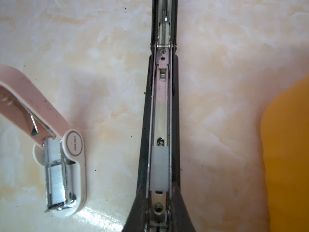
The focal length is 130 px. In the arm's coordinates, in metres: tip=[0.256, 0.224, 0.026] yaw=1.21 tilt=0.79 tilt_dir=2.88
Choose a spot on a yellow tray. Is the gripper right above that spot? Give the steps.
Yellow tray: at (303, 140)
Where the gripper would land: (155, 190)
Gap right in the image ~ 0.082 m
Gap up in the image ~ 0.028 m
Image right, in the arm's axes = (cos(yaw), sin(yaw)) = (cos(1.21), sin(1.21)) = (0.353, 0.936)
Image up, in the arm's axes = (-sin(yaw), cos(yaw)) = (-0.936, 0.353)
Move = gap right * image right + gap up * image up = 0.082 * (0.353, 0.936) + 0.028 * (-0.936, 0.353) = (0.003, 0.087) m
Target = tip + move = (0.256, 0.224) + (0.003, 0.087) = (0.259, 0.311) m
Distance to move = sqrt(0.003**2 + 0.087**2) = 0.087 m
Lined up (within 0.02 m)? 0.087 >= 0.02, so no
